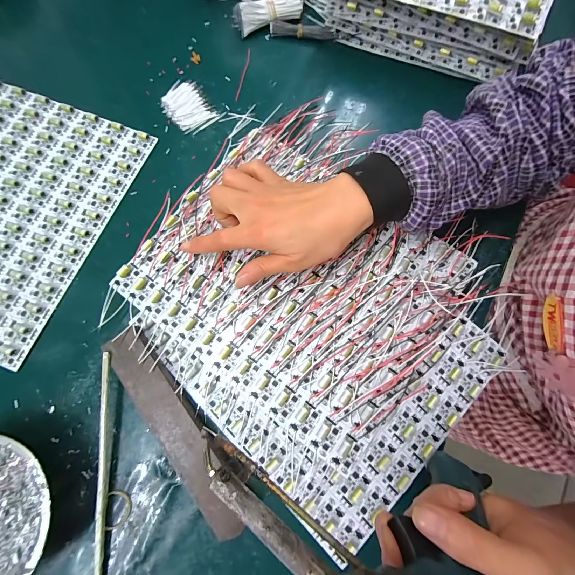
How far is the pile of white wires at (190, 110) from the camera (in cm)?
34.6
